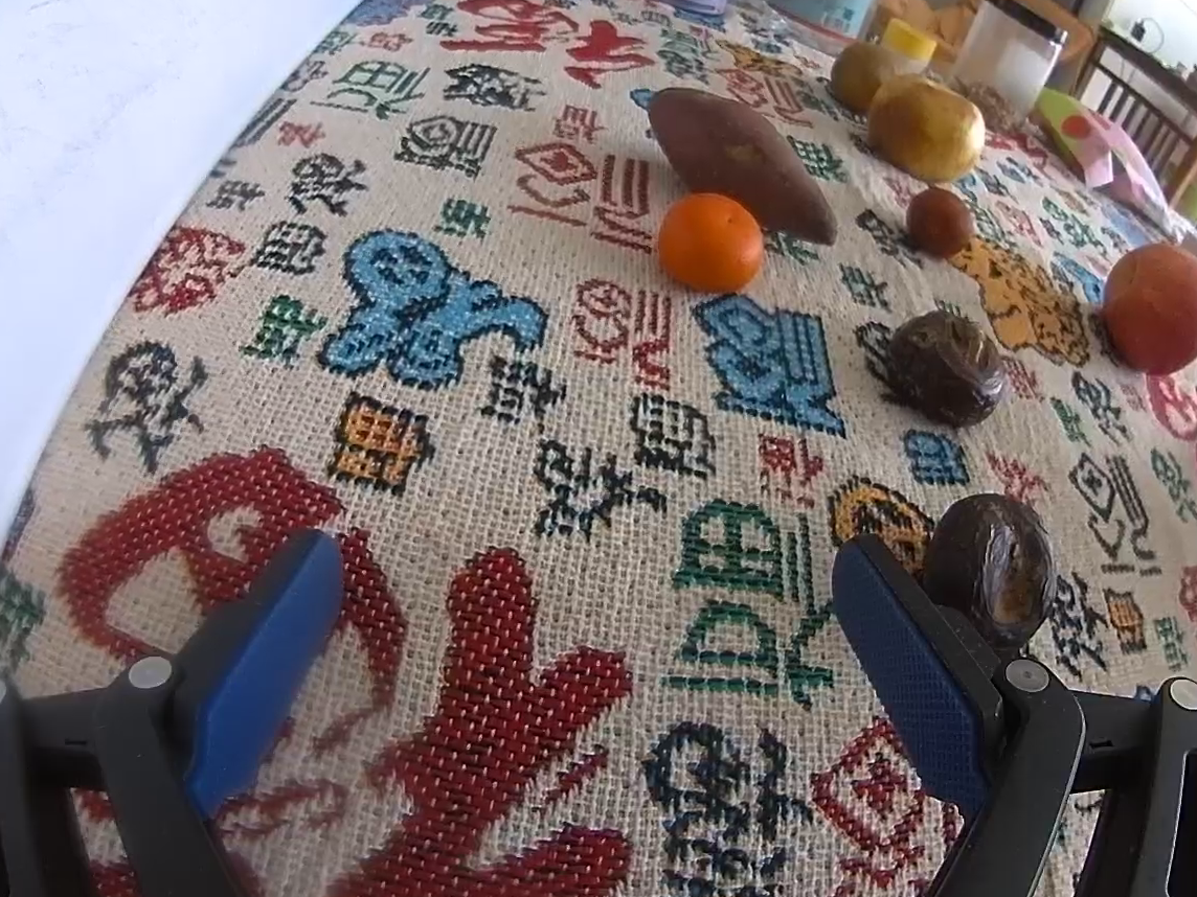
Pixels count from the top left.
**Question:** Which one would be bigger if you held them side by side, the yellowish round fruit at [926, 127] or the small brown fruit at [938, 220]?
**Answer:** The yellowish round fruit.

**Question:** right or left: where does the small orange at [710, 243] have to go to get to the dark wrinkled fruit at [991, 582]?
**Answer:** Right.

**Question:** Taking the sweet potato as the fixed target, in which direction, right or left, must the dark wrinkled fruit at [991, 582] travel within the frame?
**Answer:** Left.

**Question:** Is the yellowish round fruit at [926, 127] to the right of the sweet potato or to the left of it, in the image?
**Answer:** Right.

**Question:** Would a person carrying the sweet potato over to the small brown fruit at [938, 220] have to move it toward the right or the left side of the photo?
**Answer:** Right.

